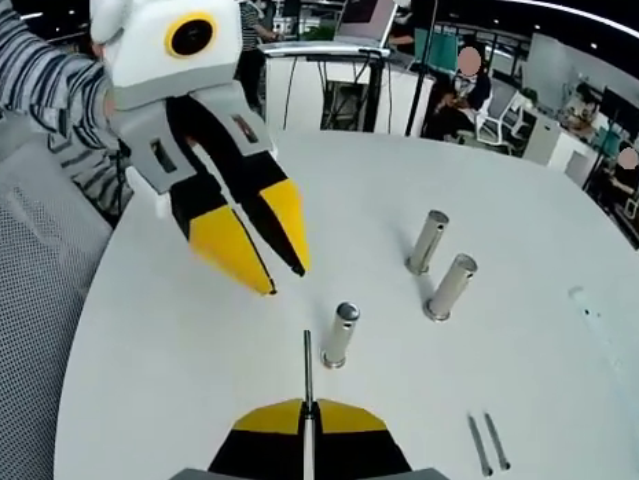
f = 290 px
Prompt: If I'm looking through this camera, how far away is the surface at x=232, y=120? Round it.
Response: ~6 inches

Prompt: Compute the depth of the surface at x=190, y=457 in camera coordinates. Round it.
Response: ~5 inches

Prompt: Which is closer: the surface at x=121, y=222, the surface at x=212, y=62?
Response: the surface at x=212, y=62

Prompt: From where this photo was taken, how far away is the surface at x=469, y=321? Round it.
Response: ~9 inches

